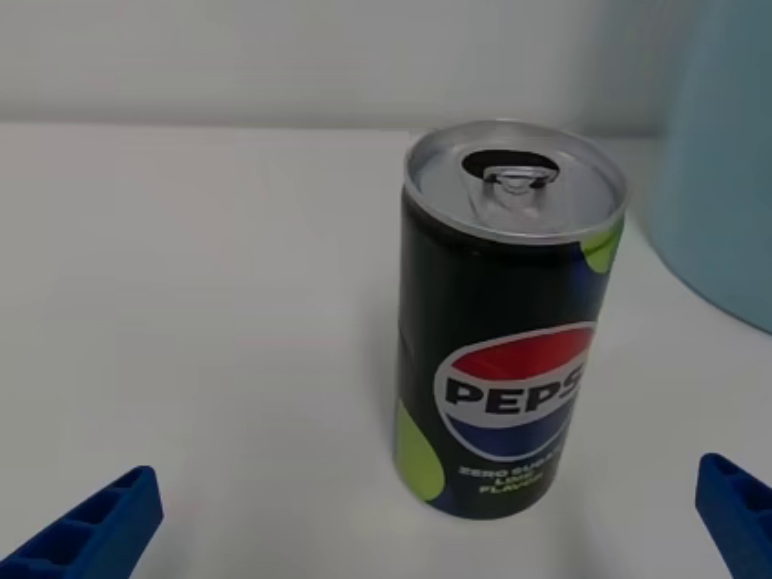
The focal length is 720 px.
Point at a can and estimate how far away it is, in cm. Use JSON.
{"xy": [510, 322], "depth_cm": 15.9}
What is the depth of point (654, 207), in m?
0.332
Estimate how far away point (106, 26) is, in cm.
36.3
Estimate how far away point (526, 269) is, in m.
0.150
